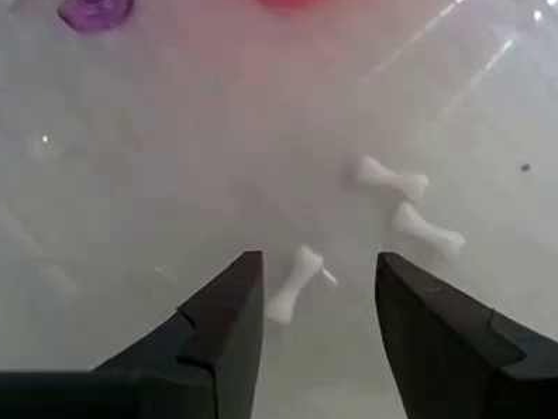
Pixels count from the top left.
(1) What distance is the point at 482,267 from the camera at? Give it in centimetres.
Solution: about 15.6 cm
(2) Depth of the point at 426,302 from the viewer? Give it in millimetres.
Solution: about 79 mm
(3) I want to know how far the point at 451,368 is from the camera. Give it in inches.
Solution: about 2.8 in
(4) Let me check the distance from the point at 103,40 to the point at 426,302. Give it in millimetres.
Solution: about 133 mm
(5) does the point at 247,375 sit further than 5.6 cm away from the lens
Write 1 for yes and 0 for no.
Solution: 1
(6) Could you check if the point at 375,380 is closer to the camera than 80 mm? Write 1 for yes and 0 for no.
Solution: 0
